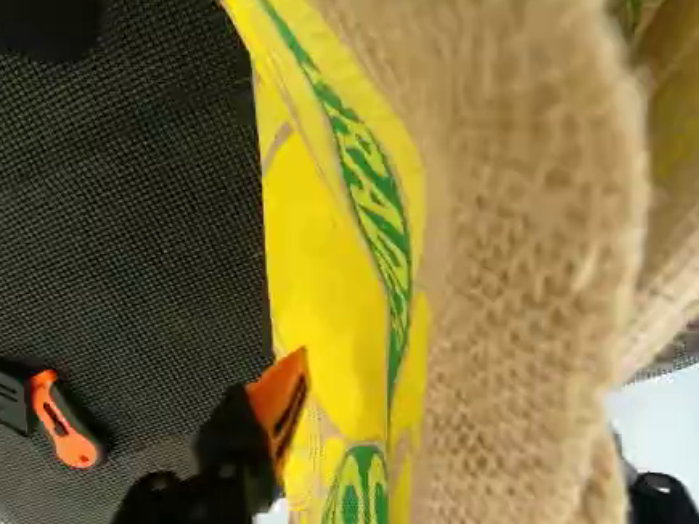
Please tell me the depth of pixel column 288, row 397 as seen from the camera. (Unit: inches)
Approx. 6.2 inches
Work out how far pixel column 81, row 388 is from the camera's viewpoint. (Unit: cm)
Approx. 38.6 centimetres
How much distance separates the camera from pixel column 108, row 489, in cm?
Approx. 41.8 centimetres
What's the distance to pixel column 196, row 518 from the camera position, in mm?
Approx. 114 millimetres
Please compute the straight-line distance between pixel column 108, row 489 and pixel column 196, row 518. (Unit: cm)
Approx. 40.1 centimetres
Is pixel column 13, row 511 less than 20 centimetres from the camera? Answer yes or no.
No
